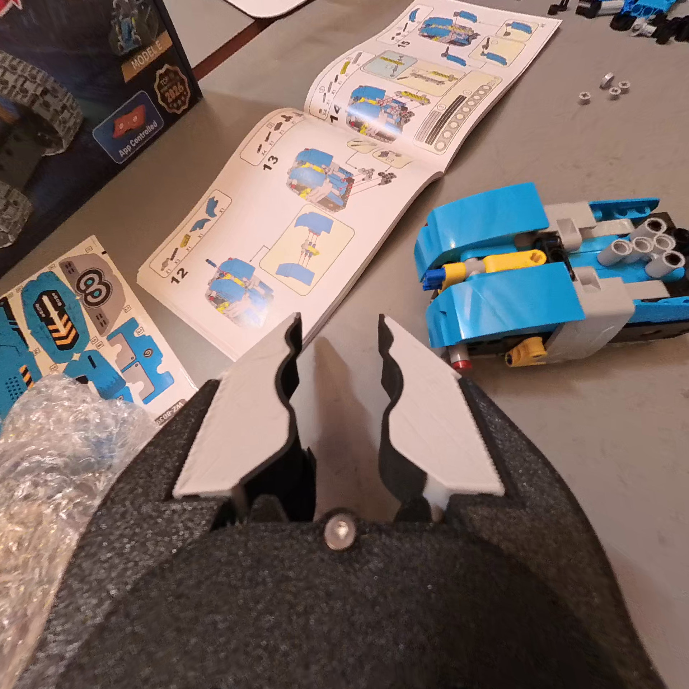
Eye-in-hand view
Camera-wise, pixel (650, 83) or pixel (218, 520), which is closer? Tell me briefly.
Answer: I'd say pixel (218, 520).
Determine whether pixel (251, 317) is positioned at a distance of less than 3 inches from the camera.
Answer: no
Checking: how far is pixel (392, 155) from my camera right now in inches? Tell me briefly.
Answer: 8 inches.
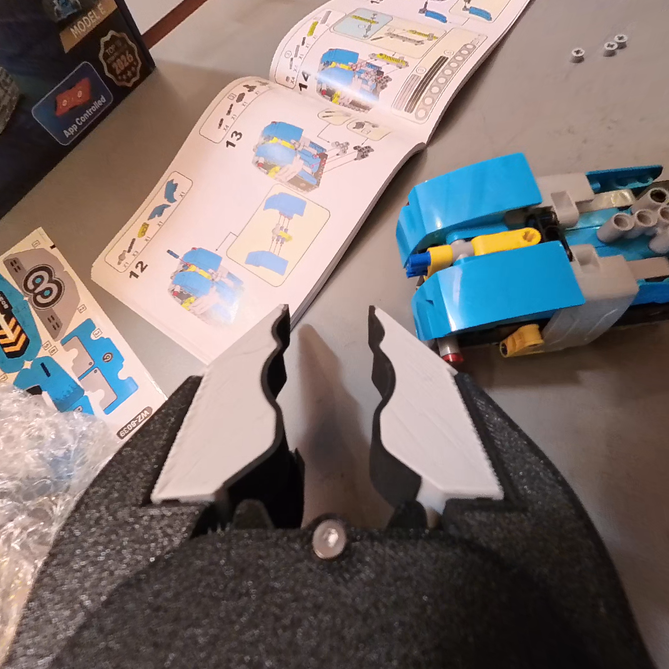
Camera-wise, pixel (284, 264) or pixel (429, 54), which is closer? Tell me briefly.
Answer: I'd say pixel (284, 264).
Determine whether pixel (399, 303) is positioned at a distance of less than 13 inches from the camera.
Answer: yes
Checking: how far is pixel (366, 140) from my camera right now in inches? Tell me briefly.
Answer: 7 inches.
